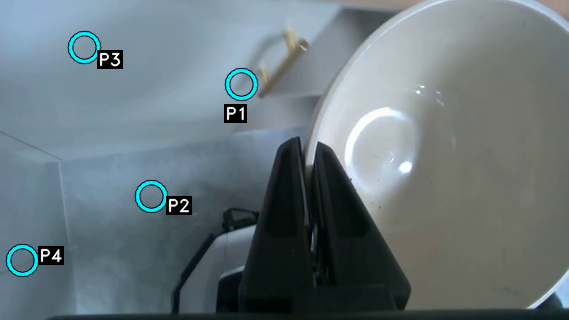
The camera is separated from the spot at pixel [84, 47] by 257 millimetres.
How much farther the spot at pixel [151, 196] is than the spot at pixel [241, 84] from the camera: 415 millimetres.
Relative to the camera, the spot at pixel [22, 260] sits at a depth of 505 millimetres.
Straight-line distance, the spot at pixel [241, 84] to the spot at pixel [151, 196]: 568 millimetres.
